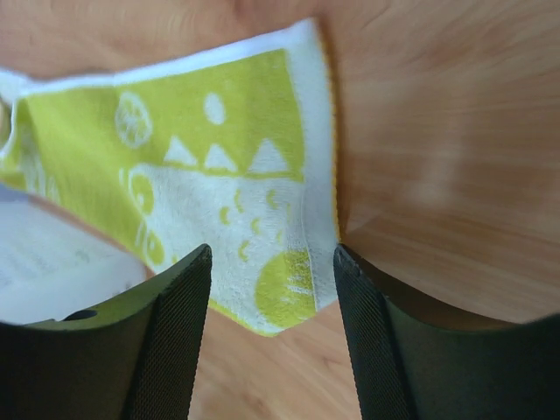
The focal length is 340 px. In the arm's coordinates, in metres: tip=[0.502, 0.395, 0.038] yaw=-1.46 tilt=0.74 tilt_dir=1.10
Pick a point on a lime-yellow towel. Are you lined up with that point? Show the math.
Lime-yellow towel: pixel (206, 146)
Where the gripper would land if lowered vertically: (290, 242)
Error right in the image ≈ -0.050 m
Error up in the image ≈ 0.037 m
Image right, in the arm's axes = (cos(yaw), sin(yaw)) = (cos(-1.46), sin(-1.46)) = (0.111, -0.994)
Image up, in the arm's axes = (-sin(yaw), cos(yaw)) = (0.994, 0.111)
Move = error right × image right + error up × image up = -0.050 × (0.111, -0.994) + 0.037 × (0.994, 0.111) = (0.031, 0.054) m
Goal = tip + move = (0.502, 0.395) + (0.031, 0.054) = (0.533, 0.449) m
Length of the move = √(0.031² + 0.054²) = 0.062 m
Lined up (within 0.02 m)? 0.062 ≥ 0.02, so no
